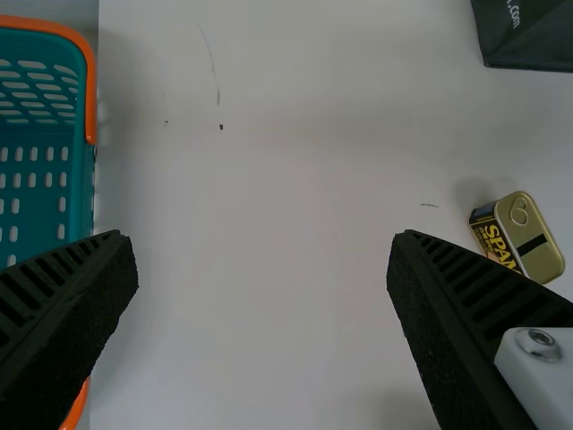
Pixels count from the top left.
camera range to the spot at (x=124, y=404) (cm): 31
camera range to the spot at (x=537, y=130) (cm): 46
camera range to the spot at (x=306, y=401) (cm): 34
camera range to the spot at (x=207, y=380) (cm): 33
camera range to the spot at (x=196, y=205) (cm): 36
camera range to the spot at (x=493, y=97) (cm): 46
